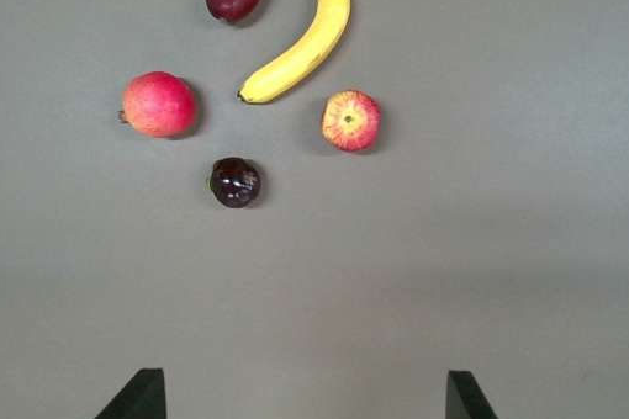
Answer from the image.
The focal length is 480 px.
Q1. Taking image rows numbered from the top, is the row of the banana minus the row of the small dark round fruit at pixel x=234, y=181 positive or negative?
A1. negative

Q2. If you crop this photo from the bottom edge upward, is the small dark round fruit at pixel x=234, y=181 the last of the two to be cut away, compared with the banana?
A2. no

